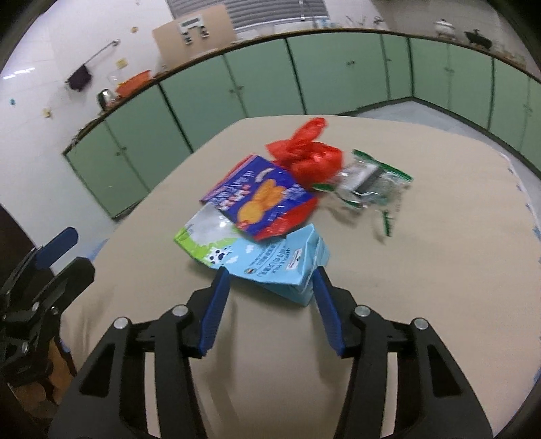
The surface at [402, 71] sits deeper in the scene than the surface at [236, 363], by 1.174 meters.
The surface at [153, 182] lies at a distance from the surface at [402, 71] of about 2.401 meters.
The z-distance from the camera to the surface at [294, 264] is 0.123 meters.
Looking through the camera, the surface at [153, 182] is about 1.311 meters away.
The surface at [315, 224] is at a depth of 0.177 meters.
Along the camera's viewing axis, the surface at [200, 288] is 0.163 meters out.
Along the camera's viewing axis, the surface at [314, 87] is 1.253 meters out.
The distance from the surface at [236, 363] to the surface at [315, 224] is 0.128 meters.
